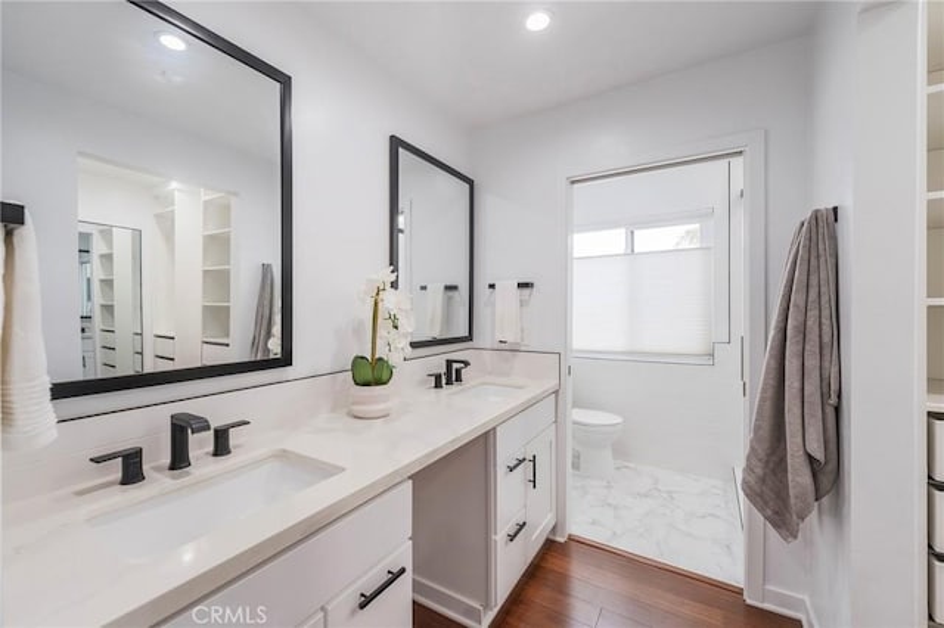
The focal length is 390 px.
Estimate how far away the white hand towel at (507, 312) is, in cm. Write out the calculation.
Edge pixels: (507, 280), (508, 344)
Real span ≈ 37.3 cm
Apparent span = sqrt((508 - 507)^2 + (344 - 280)^2) = 64 px
Distance = focal length * real span / apparent span = 390 * 37.3 / 64 = 227.3 cm
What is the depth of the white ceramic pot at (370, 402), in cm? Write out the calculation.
Edge pixels: (349, 402), (392, 402)
Real span ≈ 16.2 cm
Apparent span = 392 - 349 = 43 px
Distance = focal length * real span / apparent span = 390 * 16.2 / 43 = 146.9 cm
